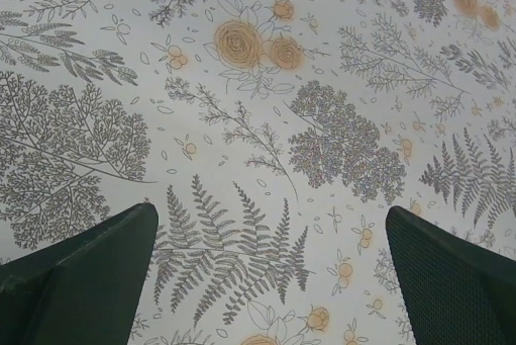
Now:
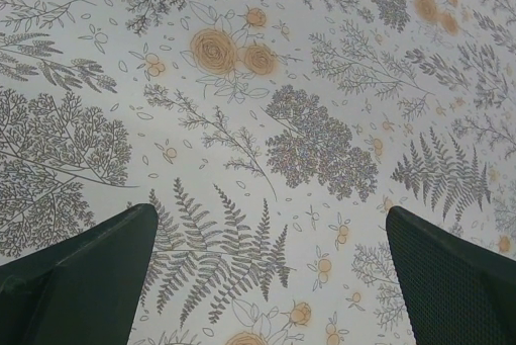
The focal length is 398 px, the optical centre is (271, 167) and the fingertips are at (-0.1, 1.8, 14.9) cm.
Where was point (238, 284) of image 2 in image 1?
[254, 285]
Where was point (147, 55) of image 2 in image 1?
[170, 47]
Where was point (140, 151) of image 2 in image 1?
[159, 145]
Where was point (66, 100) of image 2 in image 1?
[86, 92]
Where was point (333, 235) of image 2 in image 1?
[356, 238]
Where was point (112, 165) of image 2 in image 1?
[130, 159]
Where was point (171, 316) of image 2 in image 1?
[184, 315]
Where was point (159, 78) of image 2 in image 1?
[180, 71]
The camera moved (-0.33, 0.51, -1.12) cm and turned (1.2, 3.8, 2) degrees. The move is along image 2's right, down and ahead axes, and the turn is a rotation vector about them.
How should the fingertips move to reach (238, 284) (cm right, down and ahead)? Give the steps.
Same point in image 1: (254, 285)
Lens distortion: small
Without the rotation = (254, 285) rotated by (-1.2, -3.8, -2) degrees = (232, 296)
Parallax in y = 296 - 284 = 12 px
Pixels from centre = 296 - 167 = 129 px
Depth = (focal length · move down - pixels from centre · move ahead) / parallax = (398 · 0.51 - 129 · (-1.12)) / 12 = (202.98 - (-144.48)) / 12 = 347.46 / 12 = 29.0 cm
Right of the camera = (x - centre x) · depth / focal length = (238 - 271) · 29.0 / 398 = -2.4 cm
Down from the camera = (y - centre y) · depth / focal length = (284 - 167) · 29.0 / 398 = 8.5 cm
Offset = (right, down, depth) - fingertips = (-2.4, 8.5, 29.0) - (-0.1, 1.8, 14.9) = (-2.3, 6.7, 14.1) cm
Between the fingers? no
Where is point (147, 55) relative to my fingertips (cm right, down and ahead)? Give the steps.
Same point in image 1: (170, 47)
Lens distortion: small
Without the rotation = (170, 47) rotated by (-1.2, -3.8, -2) degrees = (138, 58)
Parallax in x = 138 - 147 = -9 px, too small to triangulate
Estimated depth ≈ 29.2 cm
Right of the camera = (x - centre x) · depth / focal length = (147 - 271) · 29.2 / 398 = -9.1 cm
Down from the camera = (y - centre y) · depth / focal length = (55 - 167) · 29.2 / 398 = -8.2 cm
Offset = (right, down, depth) - fingertips = (-9.1, -8.2, 29.2) - (-0.1, 1.8, 14.9) = (-9.0, -10.0, 14.3) cm
Between the fingers? no
